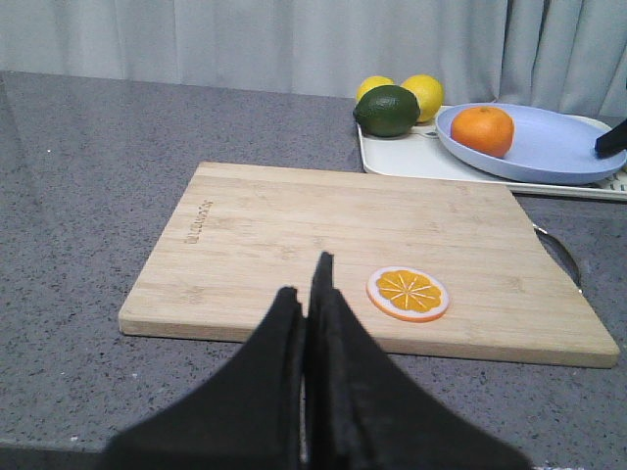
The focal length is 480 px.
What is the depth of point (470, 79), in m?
0.791
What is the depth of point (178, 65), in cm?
77.4
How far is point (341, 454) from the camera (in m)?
0.066
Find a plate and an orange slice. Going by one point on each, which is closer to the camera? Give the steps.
Plate: pixel (552, 152), depth ≈ 64.5 cm
Orange slice: pixel (402, 291), depth ≈ 34.4 cm
Depths: 34.4 < 64.5
Answer: orange slice
